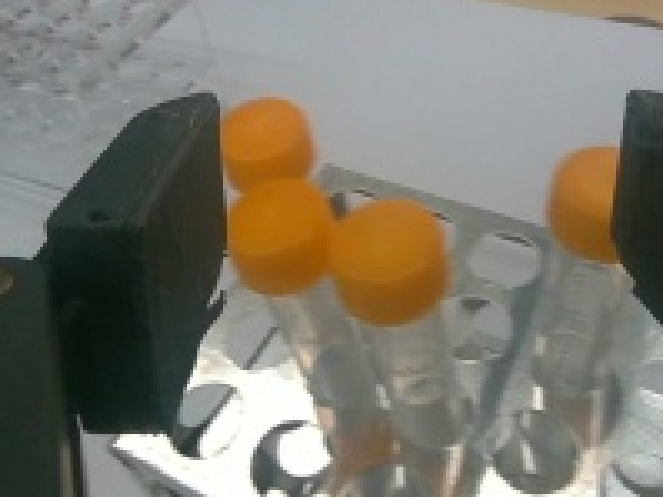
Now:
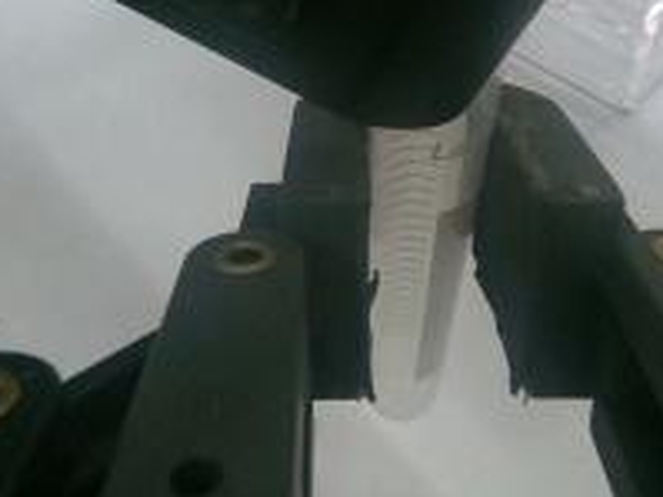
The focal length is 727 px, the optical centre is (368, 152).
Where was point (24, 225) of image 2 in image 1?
out of view
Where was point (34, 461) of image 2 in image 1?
on the gripper
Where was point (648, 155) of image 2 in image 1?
hidden
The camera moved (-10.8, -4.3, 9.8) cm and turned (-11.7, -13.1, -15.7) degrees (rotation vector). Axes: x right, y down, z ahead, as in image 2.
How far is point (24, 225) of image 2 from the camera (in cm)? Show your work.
Same point in image 1: out of view, so can't triangulate
Depth by eye ≈ 22.6 cm
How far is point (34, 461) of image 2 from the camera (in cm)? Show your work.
Same point in image 1: it moves with the camera, so can't triangulate
Depth by eye ≈ 5.3 cm
